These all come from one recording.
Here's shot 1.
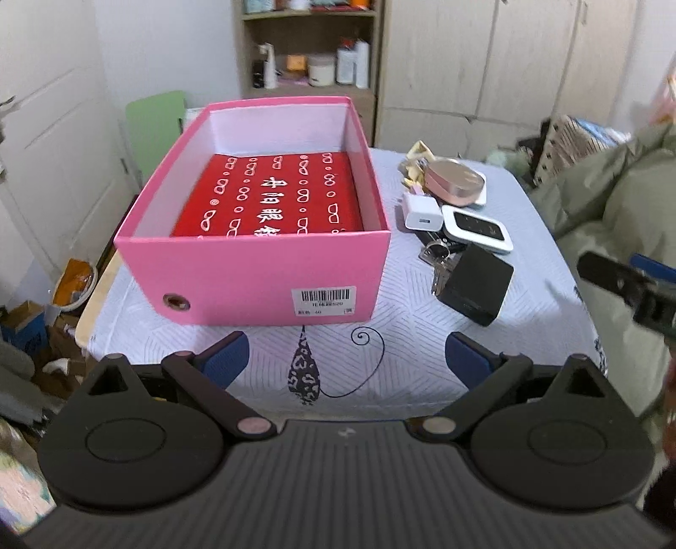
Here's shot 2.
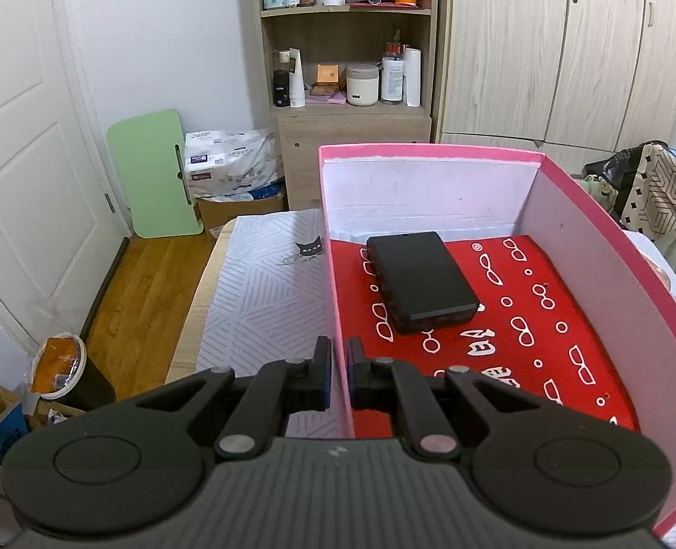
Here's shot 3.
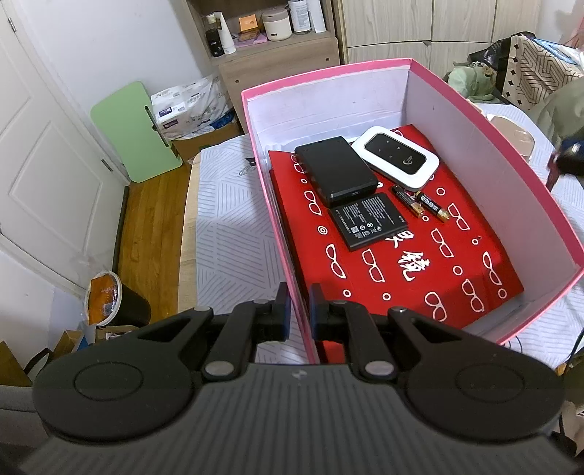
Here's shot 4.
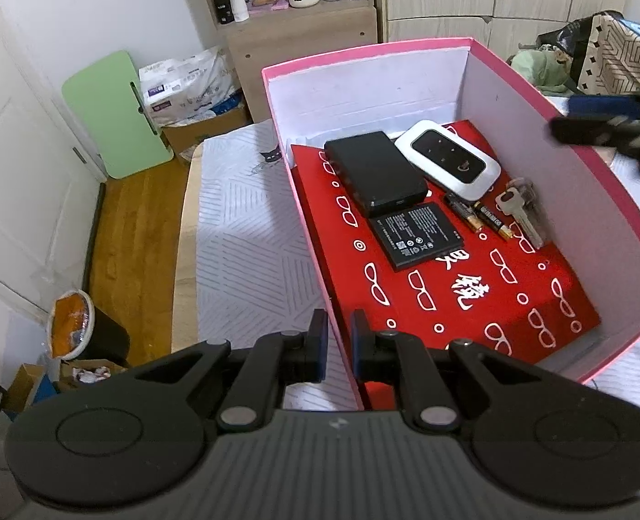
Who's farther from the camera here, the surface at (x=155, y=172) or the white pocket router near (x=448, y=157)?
the surface at (x=155, y=172)
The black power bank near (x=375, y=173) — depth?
roughly 0.278 meters
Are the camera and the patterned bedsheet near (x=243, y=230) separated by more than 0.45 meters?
nope
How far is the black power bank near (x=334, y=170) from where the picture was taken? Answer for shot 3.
roughly 0.281 meters
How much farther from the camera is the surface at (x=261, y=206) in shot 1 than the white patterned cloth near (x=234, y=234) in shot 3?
0.058 meters
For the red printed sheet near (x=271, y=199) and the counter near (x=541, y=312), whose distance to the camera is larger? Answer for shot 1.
the red printed sheet
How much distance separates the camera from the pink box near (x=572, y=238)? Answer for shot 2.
roughly 0.236 meters
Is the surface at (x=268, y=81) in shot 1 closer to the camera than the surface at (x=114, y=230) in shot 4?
yep
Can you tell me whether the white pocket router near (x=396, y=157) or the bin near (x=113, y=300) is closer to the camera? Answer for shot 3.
the white pocket router
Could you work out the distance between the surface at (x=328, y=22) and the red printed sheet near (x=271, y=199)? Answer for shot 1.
roughly 1.122 meters
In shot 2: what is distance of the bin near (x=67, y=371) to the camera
roughly 0.706 meters
